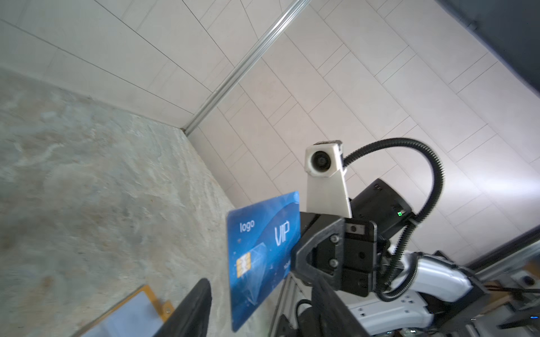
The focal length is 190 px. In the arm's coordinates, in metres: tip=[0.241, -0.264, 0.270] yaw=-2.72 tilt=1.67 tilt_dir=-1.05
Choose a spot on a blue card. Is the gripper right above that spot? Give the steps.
Blue card: pixel (263, 256)
Going straight down, the gripper lands at: (246, 298)
Offset right in the image ≈ 0.001 m
Offset up in the image ≈ 0.018 m
Image right, in the arm's axes = (cos(yaw), sin(yaw)) = (cos(-2.72), sin(-2.72)) = (-0.912, -0.409)
Image up, in the arm's axes = (-sin(yaw), cos(yaw)) = (0.409, -0.912)
Move = offset right × image right + offset up × image up = 0.001 × (-0.912, -0.409) + 0.018 × (0.409, -0.912) = (0.006, -0.017) m
Target = tip + move = (0.241, -0.264) + (0.006, -0.017) = (0.247, -0.281) m
Distance to move = √(0.006² + (-0.017)²) = 0.018 m
Lined up (within 0.02 m)? 0.018 < 0.02, so yes
